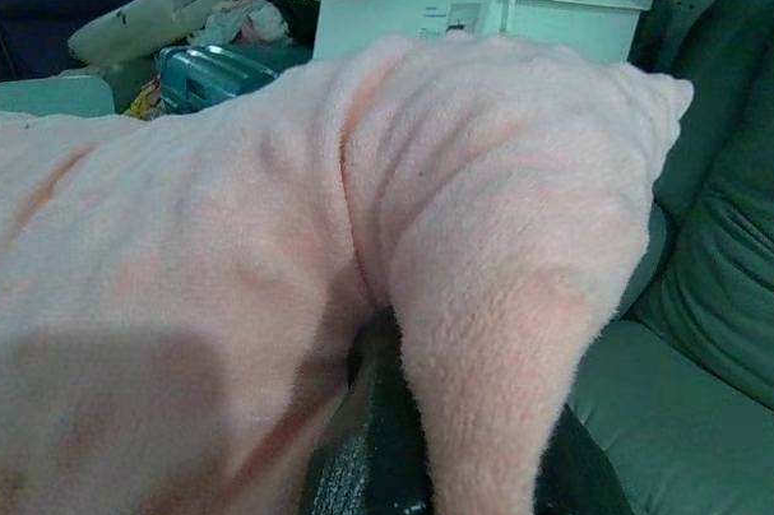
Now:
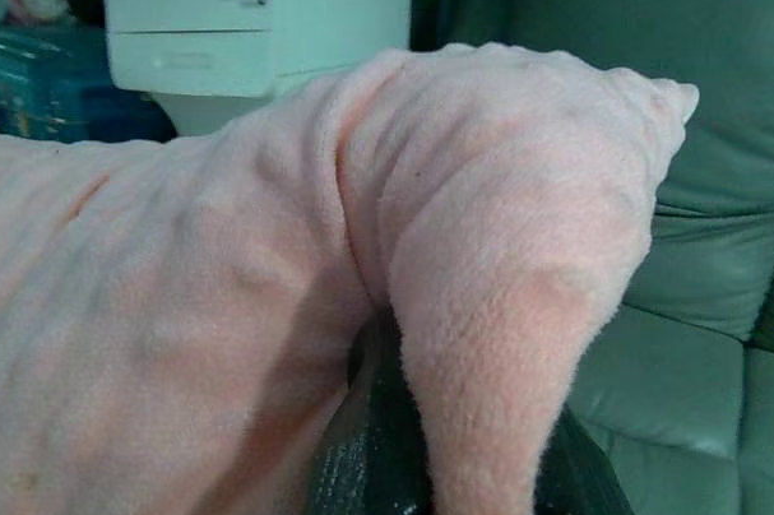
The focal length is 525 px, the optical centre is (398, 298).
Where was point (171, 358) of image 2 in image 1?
moved
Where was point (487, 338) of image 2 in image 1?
moved
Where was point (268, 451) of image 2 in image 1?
moved
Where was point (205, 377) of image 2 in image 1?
moved
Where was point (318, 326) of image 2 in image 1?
moved
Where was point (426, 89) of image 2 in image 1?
moved
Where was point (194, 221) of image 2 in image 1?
moved
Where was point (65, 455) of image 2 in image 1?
moved
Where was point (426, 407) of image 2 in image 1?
on the gripper
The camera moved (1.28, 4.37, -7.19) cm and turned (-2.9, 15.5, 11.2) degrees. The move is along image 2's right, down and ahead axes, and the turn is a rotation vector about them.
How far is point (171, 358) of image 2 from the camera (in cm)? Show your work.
In image 1: it moved, so can't triangulate
Estimated depth ≈ 9.4 cm
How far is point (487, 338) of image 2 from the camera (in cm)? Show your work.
In image 1: it moved, so can't triangulate
Estimated depth ≈ 5.8 cm
